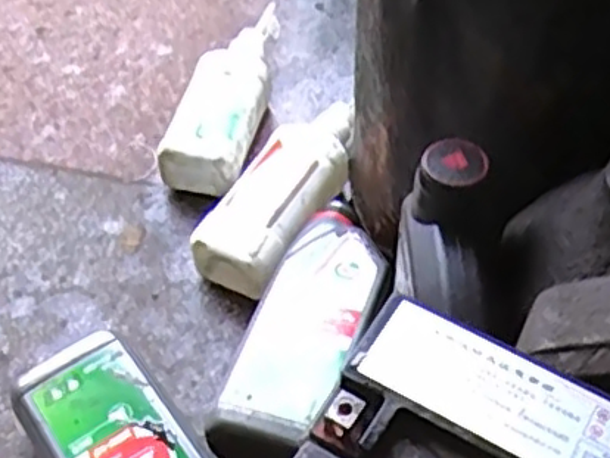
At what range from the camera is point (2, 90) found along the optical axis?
0.90 meters

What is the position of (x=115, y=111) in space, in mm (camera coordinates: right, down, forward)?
(-191, -118, 862)

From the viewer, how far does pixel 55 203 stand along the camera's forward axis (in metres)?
0.79

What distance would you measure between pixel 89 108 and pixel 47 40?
0.483 ft

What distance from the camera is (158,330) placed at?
68.5 centimetres

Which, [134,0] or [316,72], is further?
[134,0]

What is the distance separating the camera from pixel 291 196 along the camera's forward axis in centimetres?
70.9

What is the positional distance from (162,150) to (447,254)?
0.35 m

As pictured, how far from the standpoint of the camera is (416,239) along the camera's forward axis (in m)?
0.52

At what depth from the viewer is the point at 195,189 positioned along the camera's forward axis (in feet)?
2.51

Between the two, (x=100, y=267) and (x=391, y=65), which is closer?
(x=391, y=65)

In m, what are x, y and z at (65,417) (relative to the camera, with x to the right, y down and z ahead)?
(-0.164, 0.129, 0.569)

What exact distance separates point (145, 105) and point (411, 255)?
45.0 centimetres

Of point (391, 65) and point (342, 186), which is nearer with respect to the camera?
point (391, 65)

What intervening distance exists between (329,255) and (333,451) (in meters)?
0.30

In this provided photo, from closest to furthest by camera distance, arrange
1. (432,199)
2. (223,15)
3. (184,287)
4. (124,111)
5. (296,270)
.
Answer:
(432,199)
(296,270)
(184,287)
(124,111)
(223,15)

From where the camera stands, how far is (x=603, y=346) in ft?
1.25

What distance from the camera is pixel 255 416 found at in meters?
0.56

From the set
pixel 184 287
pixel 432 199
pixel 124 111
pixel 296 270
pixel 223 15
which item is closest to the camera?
pixel 432 199

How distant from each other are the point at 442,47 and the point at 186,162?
0.998ft

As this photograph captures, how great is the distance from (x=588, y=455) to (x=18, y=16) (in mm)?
857

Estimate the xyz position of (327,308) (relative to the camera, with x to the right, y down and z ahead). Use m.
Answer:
(0.017, 0.058, 0.610)

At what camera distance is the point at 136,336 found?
680mm
